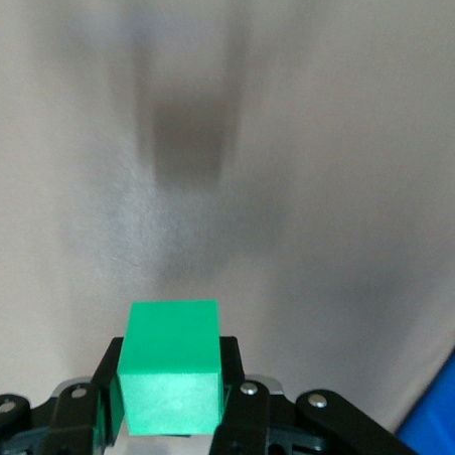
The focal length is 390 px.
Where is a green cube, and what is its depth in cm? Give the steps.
Pixel: (169, 371)
Endpoints: (168, 302), (172, 434)
Size in the image = sqrt((172 - 168)^2 + (434 - 302)^2) = 132 px
Physical size: about 4.7 cm
Distance from the camera = focal length * physical size / size in the image = 390 * 4.7 / 132 = 13.9 cm
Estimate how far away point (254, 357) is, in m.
0.31
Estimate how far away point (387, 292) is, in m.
0.28
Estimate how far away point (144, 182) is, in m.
0.22
